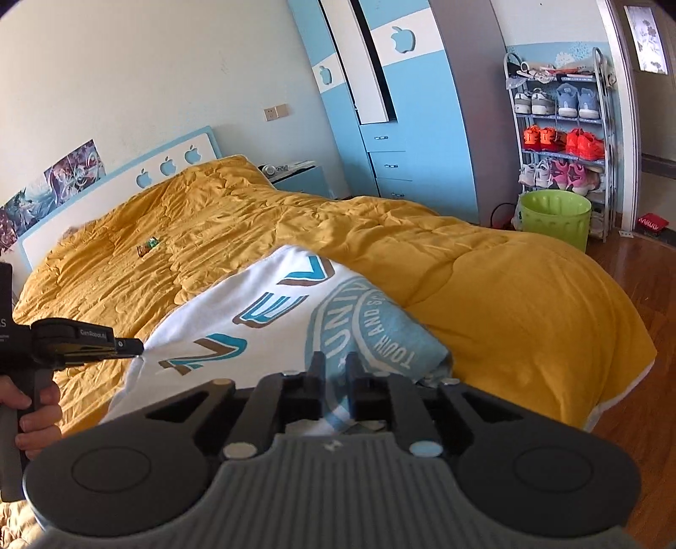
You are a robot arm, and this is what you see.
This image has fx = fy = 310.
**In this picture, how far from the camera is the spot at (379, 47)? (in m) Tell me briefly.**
The depth is 1.26 m.

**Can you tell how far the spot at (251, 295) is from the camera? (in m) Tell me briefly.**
I'd estimate 0.34 m.

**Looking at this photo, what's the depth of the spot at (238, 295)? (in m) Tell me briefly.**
Its depth is about 0.35 m.

